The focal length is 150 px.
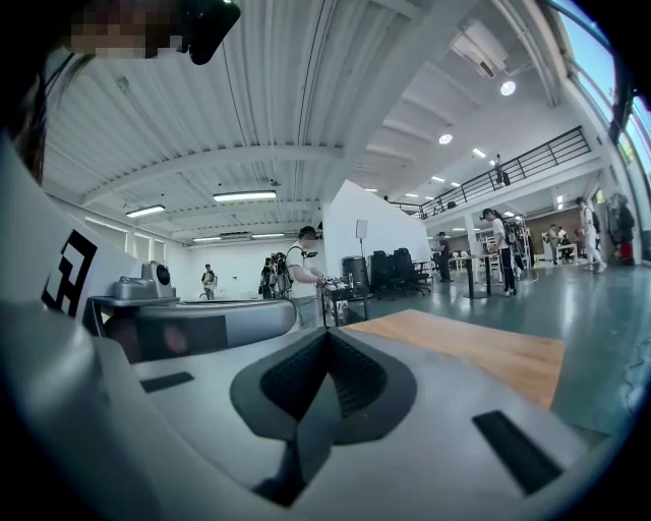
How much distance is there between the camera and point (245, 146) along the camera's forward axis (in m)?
1.791

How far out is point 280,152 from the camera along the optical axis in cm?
190.0

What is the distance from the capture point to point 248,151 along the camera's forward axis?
1810 mm

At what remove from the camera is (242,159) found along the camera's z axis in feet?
5.956

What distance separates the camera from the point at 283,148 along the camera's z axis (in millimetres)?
1910

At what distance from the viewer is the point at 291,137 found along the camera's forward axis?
5.956ft

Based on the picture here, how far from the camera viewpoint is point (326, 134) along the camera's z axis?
183.1 centimetres

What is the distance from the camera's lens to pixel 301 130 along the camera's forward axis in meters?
1.703

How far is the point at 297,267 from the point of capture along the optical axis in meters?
1.569
